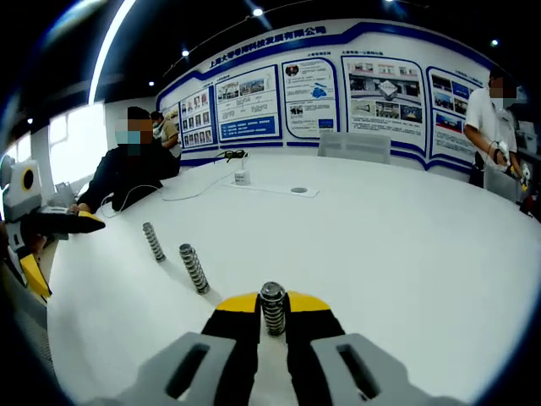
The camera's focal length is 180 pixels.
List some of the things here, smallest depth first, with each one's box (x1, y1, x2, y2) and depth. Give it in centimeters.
1. white power adapter: [234, 154, 250, 185], 47.9 cm
2. gray mesh chair: [318, 132, 391, 164], 82.4 cm
3. black glasses: [215, 150, 247, 162], 105.9 cm

